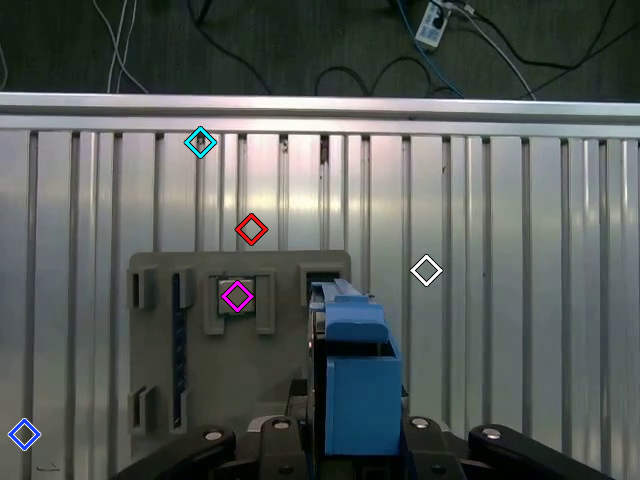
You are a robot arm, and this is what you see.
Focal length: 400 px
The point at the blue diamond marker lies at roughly 0.372 meters from the camera.
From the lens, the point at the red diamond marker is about 0.381 meters away.
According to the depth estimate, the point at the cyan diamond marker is 0.387 meters from the camera.
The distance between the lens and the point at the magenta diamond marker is 0.363 meters.
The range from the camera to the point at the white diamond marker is 0.386 meters.
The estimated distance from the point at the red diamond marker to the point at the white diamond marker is 0.174 meters.
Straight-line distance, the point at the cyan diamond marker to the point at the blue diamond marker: 0.324 meters.
